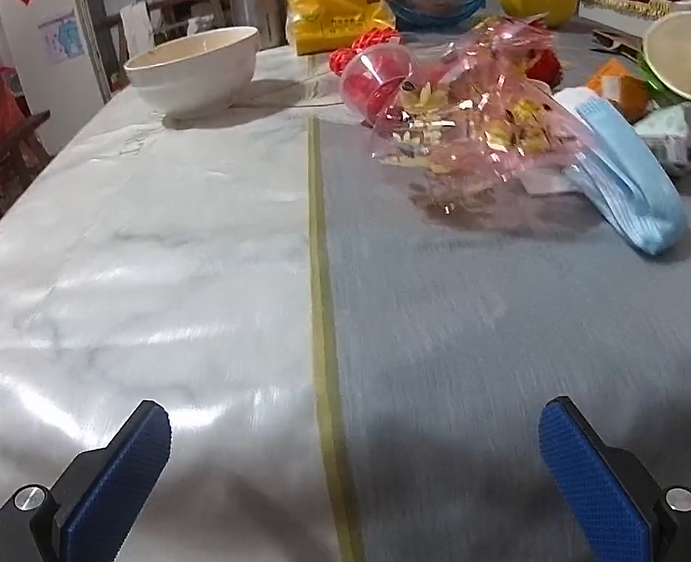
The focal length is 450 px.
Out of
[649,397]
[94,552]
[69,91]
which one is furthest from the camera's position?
[69,91]

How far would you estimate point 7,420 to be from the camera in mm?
128

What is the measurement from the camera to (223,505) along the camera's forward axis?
0.121 m

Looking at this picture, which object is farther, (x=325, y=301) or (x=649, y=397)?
(x=325, y=301)

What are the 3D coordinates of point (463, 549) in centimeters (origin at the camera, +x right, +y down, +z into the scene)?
(3.6, 8.4, 11.9)

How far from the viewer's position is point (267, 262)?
18.5 centimetres

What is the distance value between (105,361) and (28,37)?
2567 mm

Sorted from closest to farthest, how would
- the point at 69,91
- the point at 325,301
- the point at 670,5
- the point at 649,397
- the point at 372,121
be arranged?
the point at 649,397 → the point at 325,301 → the point at 372,121 → the point at 670,5 → the point at 69,91

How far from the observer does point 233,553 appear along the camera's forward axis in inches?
4.77

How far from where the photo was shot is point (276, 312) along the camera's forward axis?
0.163 m

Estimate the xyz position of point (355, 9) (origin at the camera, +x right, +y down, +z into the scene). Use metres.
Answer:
(0.011, -0.316, 0.459)

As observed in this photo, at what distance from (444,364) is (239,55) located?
0.283 m

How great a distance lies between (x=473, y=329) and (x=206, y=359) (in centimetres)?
9.1

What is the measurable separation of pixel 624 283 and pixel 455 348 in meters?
0.078

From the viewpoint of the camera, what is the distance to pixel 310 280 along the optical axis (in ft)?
0.569

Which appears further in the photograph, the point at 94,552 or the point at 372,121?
the point at 372,121

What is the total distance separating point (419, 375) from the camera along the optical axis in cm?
13.6

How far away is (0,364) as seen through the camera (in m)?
0.147

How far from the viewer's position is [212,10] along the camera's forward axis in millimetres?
1769

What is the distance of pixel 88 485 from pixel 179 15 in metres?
2.273

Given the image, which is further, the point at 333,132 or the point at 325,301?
the point at 333,132

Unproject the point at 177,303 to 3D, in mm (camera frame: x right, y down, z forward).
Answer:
(-67, 9, 171)

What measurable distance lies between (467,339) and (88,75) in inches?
97.54
